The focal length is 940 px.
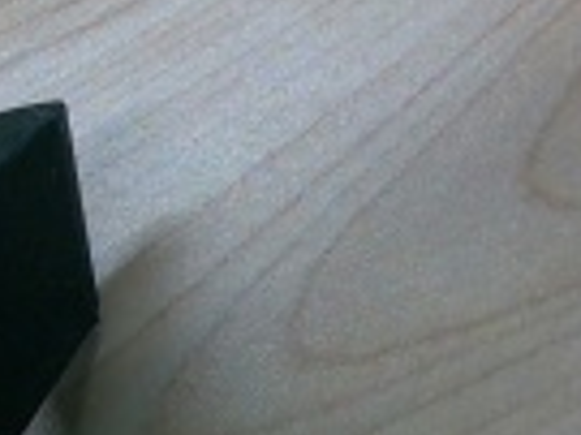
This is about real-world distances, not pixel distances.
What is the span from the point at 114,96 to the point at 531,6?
0.175ft

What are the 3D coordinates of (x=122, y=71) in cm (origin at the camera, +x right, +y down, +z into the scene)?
(-2.0, -1.9, 12.1)

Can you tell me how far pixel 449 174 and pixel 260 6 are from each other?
33 millimetres

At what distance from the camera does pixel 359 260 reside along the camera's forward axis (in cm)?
11.0

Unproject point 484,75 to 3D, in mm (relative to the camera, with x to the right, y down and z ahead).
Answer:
(24, -18, 114)

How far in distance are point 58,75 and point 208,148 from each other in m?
0.022

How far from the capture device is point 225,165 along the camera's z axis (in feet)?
0.383

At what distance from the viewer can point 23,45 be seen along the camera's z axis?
0.409 feet

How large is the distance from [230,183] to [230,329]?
18 millimetres

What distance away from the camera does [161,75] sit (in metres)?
0.120

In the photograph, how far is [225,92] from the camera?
11.8 cm

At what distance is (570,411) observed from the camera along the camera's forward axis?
10.3cm

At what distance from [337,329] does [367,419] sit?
11mm

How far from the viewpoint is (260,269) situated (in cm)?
11.3

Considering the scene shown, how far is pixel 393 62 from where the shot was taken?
116 millimetres

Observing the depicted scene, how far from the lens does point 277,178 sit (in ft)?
0.379

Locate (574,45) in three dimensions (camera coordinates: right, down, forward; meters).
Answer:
(0.036, -0.022, 0.113)
